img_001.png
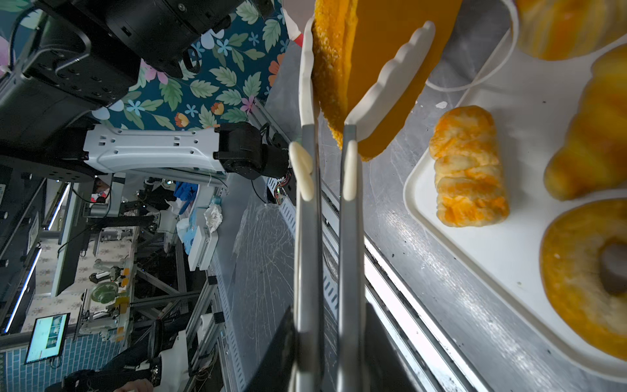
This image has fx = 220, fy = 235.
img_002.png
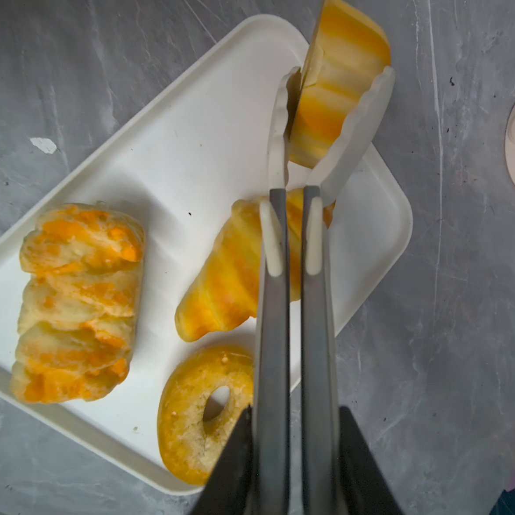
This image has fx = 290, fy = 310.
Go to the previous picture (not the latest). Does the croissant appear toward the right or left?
right
